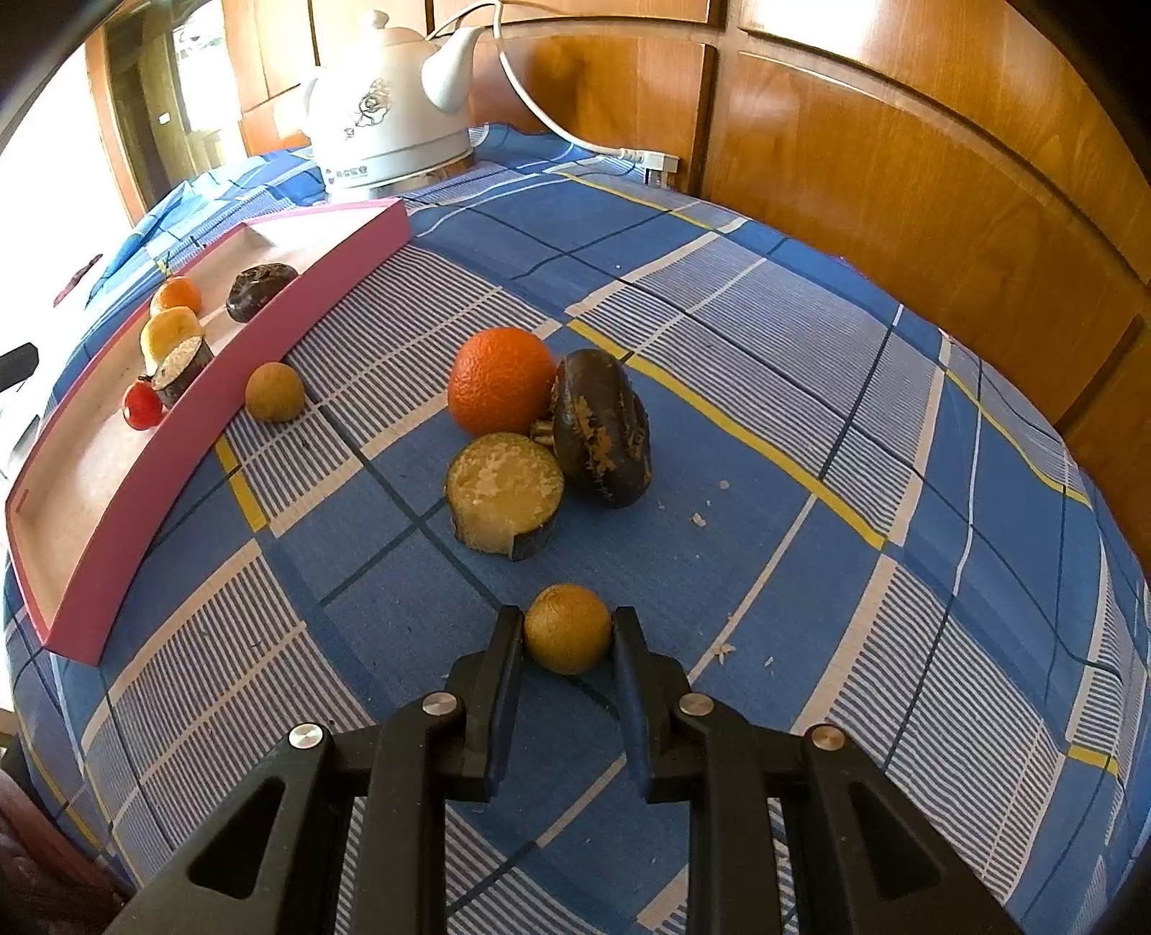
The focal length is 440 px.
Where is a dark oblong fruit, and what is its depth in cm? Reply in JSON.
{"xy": [603, 429], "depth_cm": 11.6}
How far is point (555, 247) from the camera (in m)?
0.227
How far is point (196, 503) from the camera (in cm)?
13.6
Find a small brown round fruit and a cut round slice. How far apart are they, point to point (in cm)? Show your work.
Small brown round fruit: at (567, 628), depth ≈ 10.6 cm
Cut round slice: at (504, 493), depth ≈ 12.1 cm
Difference across the image ≈ 3.8 cm
Depth difference = 12.1 - 10.6 = 1.5 cm
Distance = √(difference across the image² + depth difference²) = √(3.8² + 1.5²) = 4.1 cm
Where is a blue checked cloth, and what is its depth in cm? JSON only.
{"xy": [792, 360], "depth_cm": 18.5}
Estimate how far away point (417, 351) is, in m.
0.180
